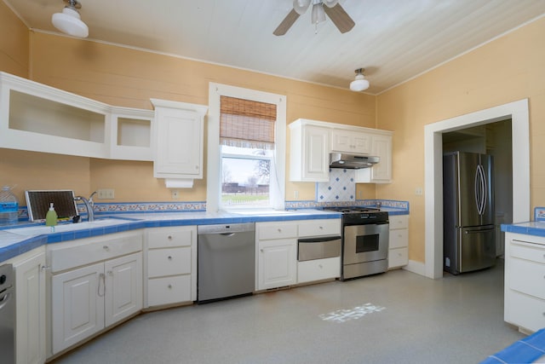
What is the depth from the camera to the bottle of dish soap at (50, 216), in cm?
200.8
